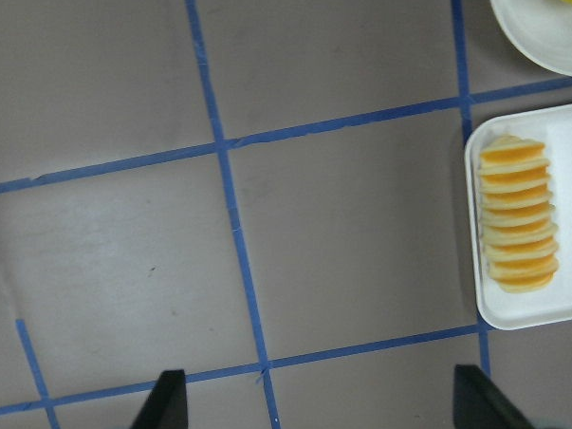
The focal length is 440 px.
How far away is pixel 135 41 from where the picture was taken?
0.40 metres

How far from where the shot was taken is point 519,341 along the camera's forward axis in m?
0.47

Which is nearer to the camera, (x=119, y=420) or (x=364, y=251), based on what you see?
(x=364, y=251)

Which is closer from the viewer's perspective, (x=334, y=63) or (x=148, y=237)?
(x=334, y=63)

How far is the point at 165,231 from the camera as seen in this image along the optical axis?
0.44m

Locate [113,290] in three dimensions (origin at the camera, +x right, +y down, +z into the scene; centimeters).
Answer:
(-18.0, 7.9, 45.6)

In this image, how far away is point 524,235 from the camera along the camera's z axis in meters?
0.41

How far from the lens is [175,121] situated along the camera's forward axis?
1.378 ft

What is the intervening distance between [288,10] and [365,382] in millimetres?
389

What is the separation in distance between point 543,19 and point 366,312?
1.064 ft

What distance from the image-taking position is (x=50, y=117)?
417 mm

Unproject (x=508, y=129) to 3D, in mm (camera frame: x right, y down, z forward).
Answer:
(214, -82, 424)

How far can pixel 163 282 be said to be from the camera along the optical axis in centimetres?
45.5

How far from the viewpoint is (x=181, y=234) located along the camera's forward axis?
0.44 metres

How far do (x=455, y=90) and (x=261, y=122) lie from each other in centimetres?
18.6

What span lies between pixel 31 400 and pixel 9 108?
0.31m

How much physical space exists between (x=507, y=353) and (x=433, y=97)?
0.29 m

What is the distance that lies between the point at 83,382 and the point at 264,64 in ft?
1.27

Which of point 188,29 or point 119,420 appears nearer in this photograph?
point 188,29

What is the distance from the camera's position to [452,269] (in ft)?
1.50

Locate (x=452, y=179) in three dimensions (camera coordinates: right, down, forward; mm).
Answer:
(165, -34, 436)
